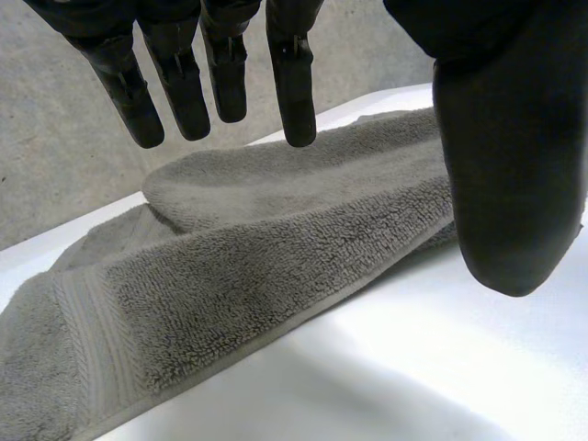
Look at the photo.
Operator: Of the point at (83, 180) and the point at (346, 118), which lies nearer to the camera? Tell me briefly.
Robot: The point at (83, 180) is closest.
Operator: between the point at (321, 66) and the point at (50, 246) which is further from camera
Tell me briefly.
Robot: The point at (321, 66) is further away.
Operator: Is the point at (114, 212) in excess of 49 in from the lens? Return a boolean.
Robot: false
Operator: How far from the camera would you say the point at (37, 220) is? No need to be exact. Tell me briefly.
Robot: About 23 in.
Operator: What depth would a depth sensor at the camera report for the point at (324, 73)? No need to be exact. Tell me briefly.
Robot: 36 in, roughly.
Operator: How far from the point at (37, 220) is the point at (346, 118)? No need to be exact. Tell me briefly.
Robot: roughly 24 in
